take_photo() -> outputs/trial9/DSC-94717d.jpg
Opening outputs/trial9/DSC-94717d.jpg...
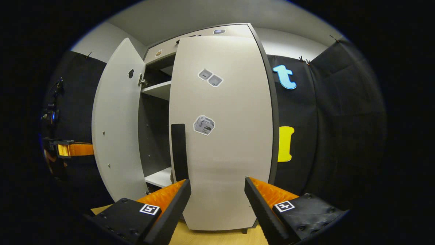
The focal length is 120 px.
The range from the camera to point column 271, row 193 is 8.6 cm.
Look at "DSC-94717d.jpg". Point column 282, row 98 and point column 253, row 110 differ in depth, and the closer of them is point column 253, row 110.
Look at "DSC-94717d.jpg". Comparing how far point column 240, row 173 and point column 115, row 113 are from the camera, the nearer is point column 240, row 173.
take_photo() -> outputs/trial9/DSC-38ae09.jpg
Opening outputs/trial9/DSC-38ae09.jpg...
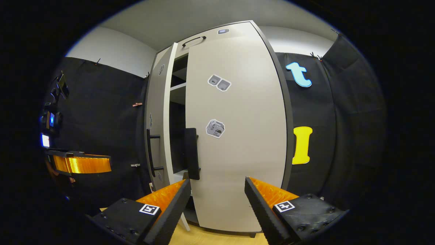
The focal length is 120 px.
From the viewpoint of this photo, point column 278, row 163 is 22.8 cm away.
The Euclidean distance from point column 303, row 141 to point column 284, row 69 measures 66.3 cm.
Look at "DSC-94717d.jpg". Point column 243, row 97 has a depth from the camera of 26.3 cm.
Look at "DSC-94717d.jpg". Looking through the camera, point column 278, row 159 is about 74.7 cm away.
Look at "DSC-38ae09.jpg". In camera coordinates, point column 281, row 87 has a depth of 24.7 cm.
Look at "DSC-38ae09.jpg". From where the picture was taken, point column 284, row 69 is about 75.8 cm away.
